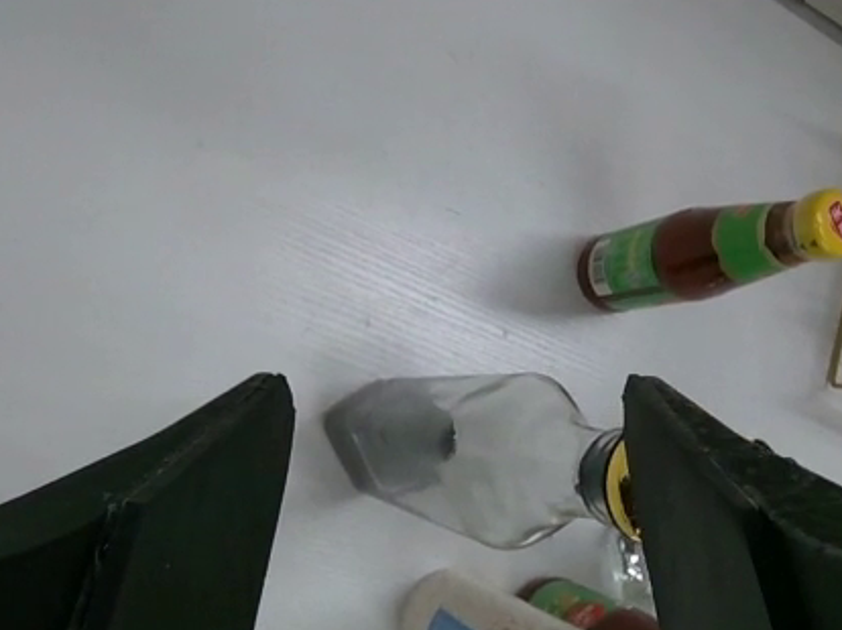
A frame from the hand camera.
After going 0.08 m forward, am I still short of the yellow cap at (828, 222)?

Yes

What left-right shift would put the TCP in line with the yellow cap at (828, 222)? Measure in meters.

Right: 0.161 m

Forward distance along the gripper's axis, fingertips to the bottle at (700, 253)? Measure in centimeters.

About 20.4 cm

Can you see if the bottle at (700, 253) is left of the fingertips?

No

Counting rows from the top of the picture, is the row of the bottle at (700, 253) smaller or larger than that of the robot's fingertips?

Smaller

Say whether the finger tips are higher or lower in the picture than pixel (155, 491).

Higher

